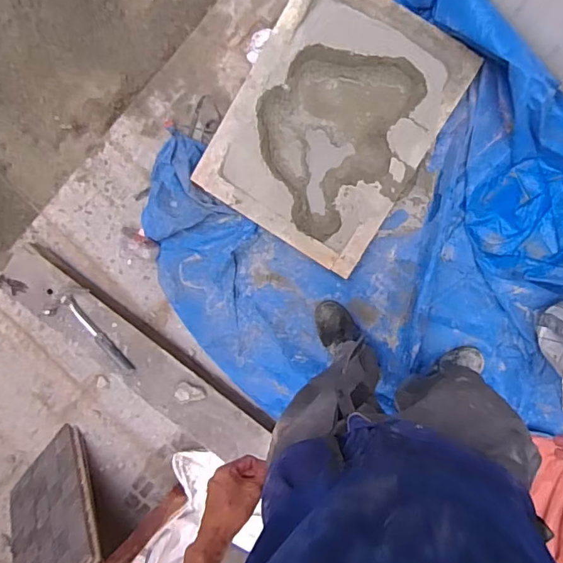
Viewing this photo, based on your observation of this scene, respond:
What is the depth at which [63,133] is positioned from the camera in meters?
1.508

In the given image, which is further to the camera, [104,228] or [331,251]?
[104,228]

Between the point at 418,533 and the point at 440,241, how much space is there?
106.3 cm

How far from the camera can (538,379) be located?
1.261 m

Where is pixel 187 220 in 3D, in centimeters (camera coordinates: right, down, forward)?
(-24.6, -16.1, 136.1)

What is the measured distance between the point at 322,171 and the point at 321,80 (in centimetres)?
22.8

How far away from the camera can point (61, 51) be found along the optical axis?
4.746ft

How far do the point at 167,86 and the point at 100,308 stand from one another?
636 millimetres

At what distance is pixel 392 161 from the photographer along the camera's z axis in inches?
49.97

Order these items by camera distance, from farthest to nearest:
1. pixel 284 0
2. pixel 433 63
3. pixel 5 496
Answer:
pixel 5 496 > pixel 284 0 > pixel 433 63

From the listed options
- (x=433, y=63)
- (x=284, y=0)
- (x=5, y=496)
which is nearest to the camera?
(x=433, y=63)

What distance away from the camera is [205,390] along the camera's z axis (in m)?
1.321

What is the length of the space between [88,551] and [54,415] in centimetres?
45.5

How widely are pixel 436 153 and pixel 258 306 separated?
63.4 centimetres

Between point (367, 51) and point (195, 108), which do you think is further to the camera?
point (195, 108)

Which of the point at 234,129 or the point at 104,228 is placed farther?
the point at 104,228

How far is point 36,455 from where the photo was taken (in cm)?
151.6

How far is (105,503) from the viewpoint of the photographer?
4.797ft

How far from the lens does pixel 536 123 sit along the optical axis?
1.144 meters

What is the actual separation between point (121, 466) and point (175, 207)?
2.542 feet

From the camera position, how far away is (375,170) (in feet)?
4.223

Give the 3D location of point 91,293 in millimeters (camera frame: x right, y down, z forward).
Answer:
(-502, 35, 1374)

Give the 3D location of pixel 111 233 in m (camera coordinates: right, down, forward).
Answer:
(-0.480, -0.134, 1.474)
